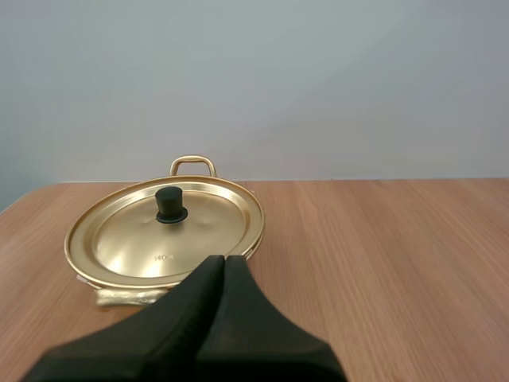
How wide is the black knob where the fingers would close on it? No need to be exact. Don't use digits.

Two centimetres

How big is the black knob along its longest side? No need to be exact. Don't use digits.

Three centimetres

